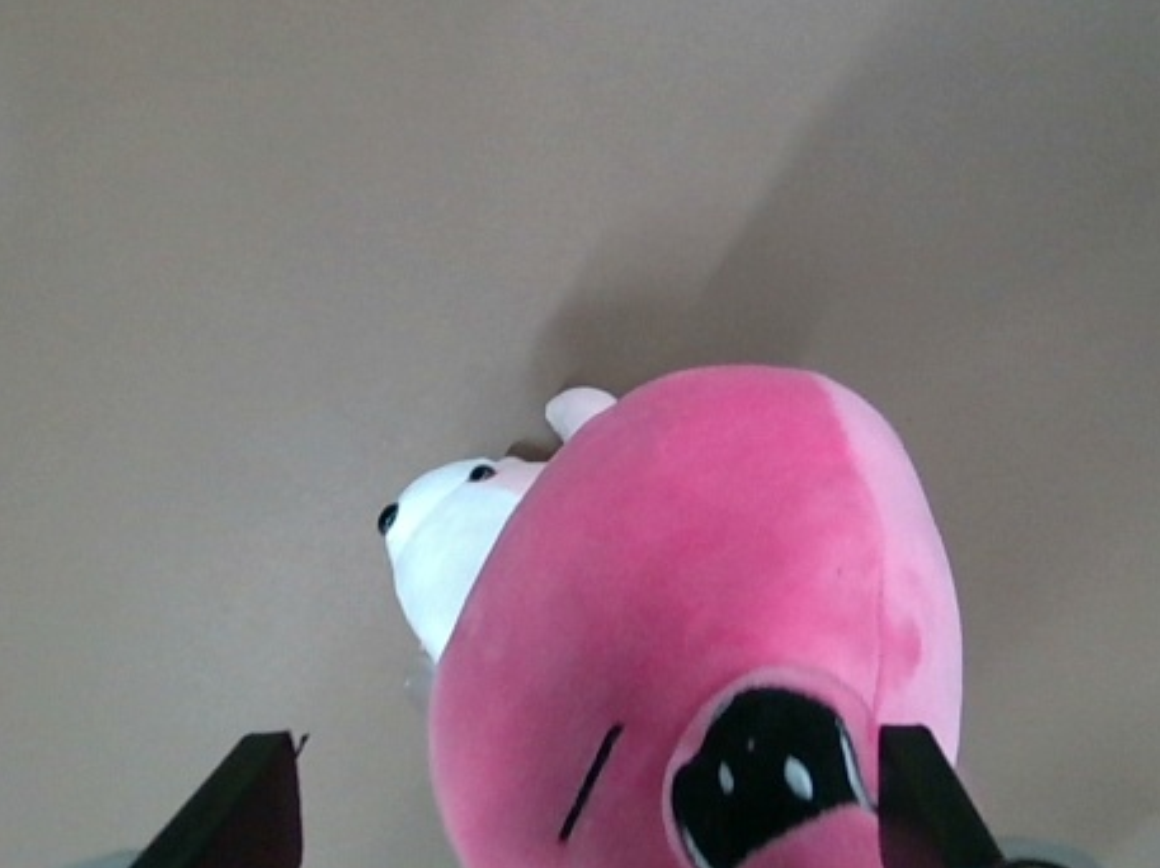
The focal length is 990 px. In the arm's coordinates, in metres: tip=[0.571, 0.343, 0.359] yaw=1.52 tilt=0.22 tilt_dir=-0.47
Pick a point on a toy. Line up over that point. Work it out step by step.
Toy: at (706, 602)
Spot straight below the gripper: (629, 550)
Error right in the image ~ 0.018 m
Error up in the image ~ -0.006 m
Image right, in the arm's axes = (cos(yaw), sin(yaw)) = (cos(1.52), sin(1.52)) = (0.051, 0.999)
Image up, in the arm's axes = (-sin(yaw), cos(yaw)) = (-0.999, 0.051)
Move = error right * image right + error up * image up = 0.018 * (0.051, 0.999) + (-0.006) * (-0.999, 0.051) = (0.007, 0.018) m
Target = tip + move = (0.571, 0.343) + (0.007, 0.018) = (0.578, 0.361) m
Length of the move = sqrt(0.007**2 + 0.018**2) = 0.019 m
Lined up already (within 0.02 m)? 0.019 < 0.02, so yes
